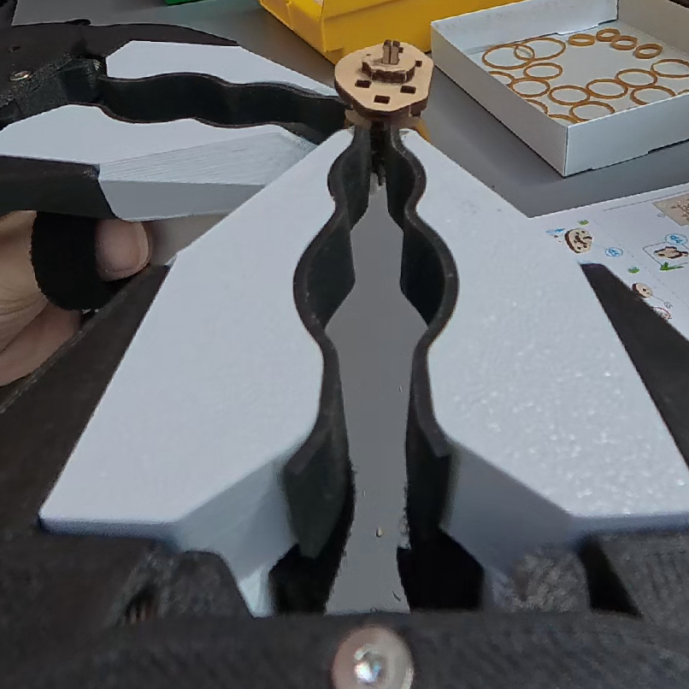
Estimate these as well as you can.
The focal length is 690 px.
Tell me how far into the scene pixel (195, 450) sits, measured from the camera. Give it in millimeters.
About 76 mm.

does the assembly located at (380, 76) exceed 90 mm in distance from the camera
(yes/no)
yes

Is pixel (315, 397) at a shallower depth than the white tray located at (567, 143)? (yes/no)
yes

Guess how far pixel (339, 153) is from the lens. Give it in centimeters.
I'd say 11.7 cm.

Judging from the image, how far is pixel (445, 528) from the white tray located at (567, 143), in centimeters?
It's about 32.4 cm.

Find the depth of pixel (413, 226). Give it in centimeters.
Estimated at 10.1 cm.

